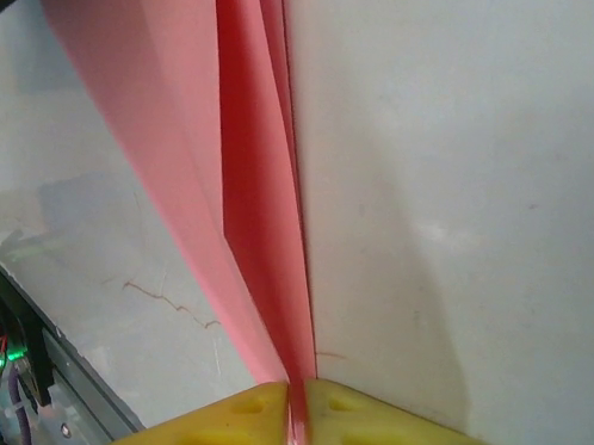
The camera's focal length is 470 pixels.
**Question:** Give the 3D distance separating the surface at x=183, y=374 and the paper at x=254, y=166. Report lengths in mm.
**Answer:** Somewhere around 82 millimeters.

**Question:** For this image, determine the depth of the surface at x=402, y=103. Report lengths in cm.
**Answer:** Its depth is about 6.1 centimeters.

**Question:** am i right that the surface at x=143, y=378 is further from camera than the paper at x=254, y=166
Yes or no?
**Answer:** yes

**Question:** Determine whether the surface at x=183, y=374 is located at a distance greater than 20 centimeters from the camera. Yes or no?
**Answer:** no

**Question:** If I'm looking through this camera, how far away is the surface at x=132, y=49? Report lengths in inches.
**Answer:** The depth is 4.2 inches.

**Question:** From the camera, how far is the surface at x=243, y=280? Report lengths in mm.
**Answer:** It's roughly 98 millimeters from the lens.

